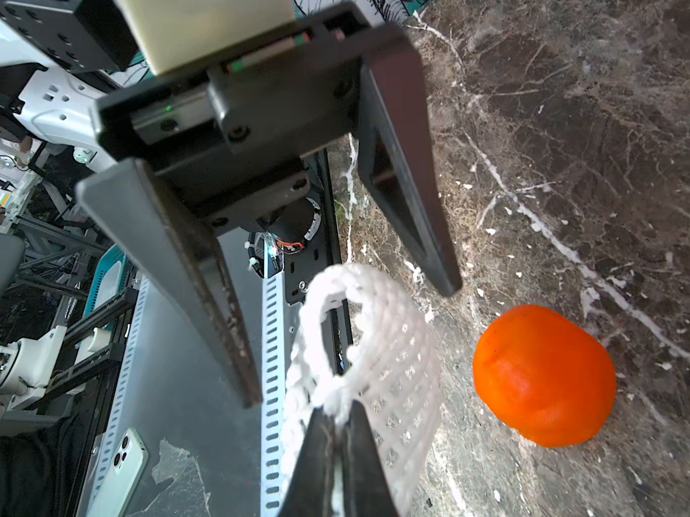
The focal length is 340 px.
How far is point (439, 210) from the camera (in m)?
0.112
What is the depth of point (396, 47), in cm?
11.4
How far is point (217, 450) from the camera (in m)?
0.405
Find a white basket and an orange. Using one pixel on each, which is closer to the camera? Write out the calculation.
White basket: at (390, 377), depth ≈ 9.2 cm
Orange: at (544, 371), depth ≈ 19.0 cm
Depths: 9.2 < 19.0
Closer to the camera: white basket
